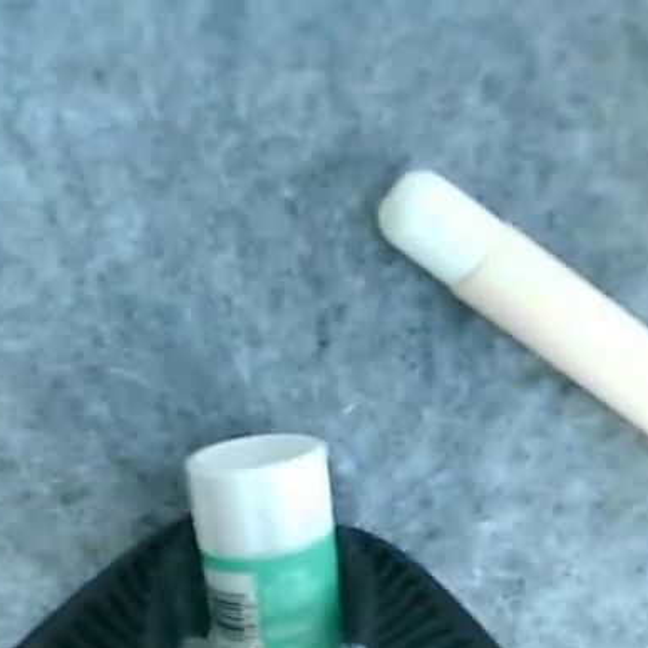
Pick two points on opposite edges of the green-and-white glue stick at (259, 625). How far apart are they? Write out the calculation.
Actual size ≈ 1.9 cm
Edges: (211, 633), (342, 614)
Size in the image = √((342 - 211)² + (633 - 614)²) = 132 px
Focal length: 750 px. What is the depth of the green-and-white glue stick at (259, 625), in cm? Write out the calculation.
Distance from the camera = focal length · actual size / size in the image = 750 · 1.9 / 132 = 10.8 cm
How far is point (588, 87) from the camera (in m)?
0.11
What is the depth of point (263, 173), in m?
0.11
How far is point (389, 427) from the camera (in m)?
0.12
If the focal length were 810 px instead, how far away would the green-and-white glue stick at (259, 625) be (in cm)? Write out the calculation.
Distance from the camera = focal length · actual size / size in the image = 810 · 1.9 / 132 = 11.7 cm
